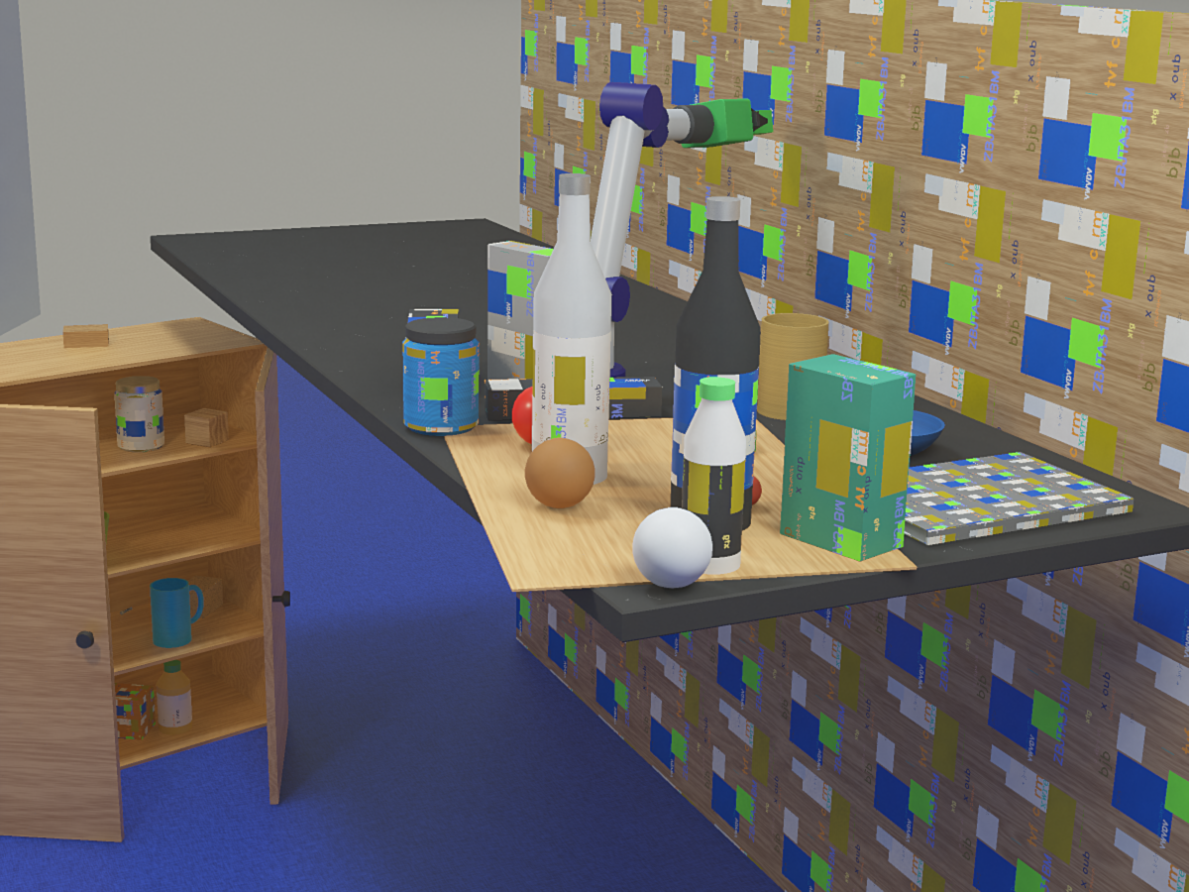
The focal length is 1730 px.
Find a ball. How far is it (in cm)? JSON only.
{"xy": [560, 473], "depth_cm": 160.5}
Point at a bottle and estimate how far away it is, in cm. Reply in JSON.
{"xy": [573, 334], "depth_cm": 166.5}
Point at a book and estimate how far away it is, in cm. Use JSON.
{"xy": [1000, 498], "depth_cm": 165.7}
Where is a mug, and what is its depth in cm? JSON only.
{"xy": [783, 350], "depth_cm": 194.9}
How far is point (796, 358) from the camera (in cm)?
194.8
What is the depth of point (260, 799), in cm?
291.8
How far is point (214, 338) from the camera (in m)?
3.028
